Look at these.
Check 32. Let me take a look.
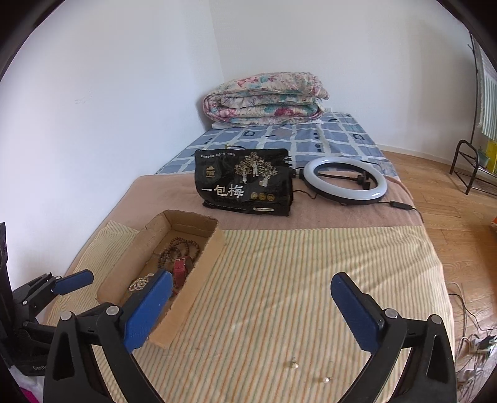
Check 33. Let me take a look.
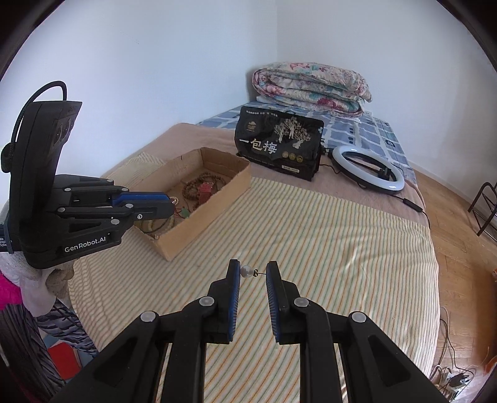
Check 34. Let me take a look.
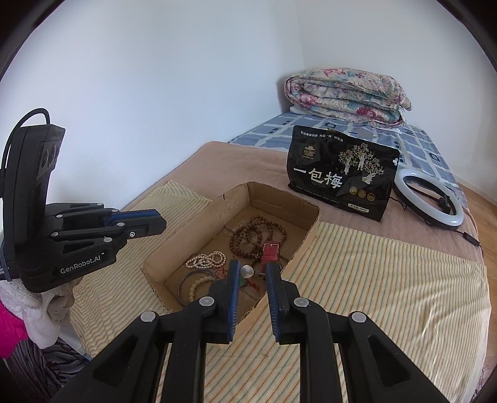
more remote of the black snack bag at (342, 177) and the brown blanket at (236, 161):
brown blanket
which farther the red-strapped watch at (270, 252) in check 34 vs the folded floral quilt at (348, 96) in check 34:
folded floral quilt
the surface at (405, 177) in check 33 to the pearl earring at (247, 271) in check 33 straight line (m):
0.722
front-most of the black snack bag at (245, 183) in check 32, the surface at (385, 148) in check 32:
black snack bag at (245, 183) in check 32
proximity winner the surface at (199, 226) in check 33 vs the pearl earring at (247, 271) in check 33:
pearl earring at (247, 271) in check 33
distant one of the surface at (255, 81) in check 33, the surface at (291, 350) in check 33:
surface at (255, 81) in check 33
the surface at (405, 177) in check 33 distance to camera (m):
0.520
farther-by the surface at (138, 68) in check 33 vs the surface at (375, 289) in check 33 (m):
0.199
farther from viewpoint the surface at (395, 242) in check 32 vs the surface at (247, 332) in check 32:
surface at (395, 242) in check 32
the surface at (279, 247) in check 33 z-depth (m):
0.319
